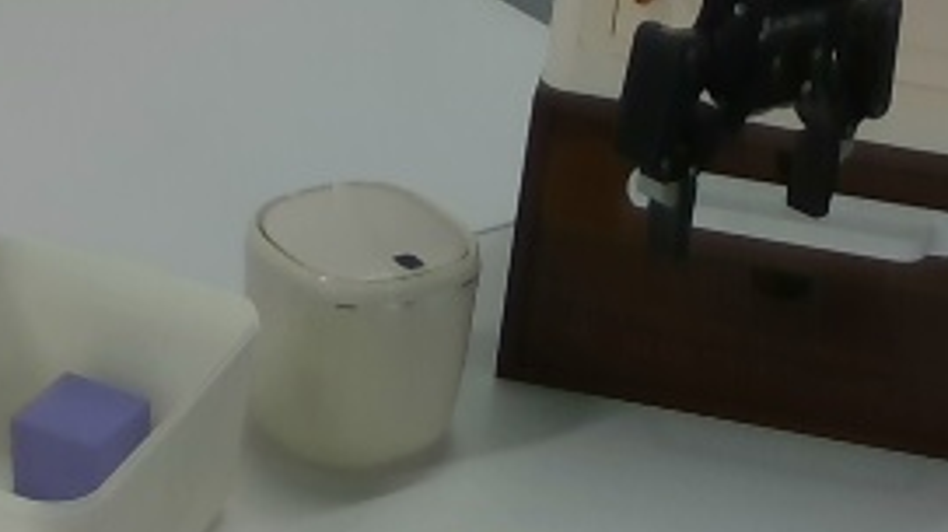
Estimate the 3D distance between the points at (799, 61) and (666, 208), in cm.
8.6
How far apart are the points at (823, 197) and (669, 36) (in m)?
0.141
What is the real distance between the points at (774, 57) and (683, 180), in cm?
6.3
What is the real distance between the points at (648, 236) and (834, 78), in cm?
10.6
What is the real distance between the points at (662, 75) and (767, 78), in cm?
5.2
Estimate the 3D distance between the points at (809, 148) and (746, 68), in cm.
8.8
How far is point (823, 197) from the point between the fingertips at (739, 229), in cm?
4.5
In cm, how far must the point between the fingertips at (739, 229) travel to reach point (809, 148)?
5.2
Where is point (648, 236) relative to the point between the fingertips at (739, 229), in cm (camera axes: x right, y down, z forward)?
-4.5, 0.6, -3.1
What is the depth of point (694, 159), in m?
0.908
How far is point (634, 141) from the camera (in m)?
0.904
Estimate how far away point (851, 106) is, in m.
0.957
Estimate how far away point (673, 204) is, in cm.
92.1
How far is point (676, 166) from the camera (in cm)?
90.9
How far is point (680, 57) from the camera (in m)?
0.874
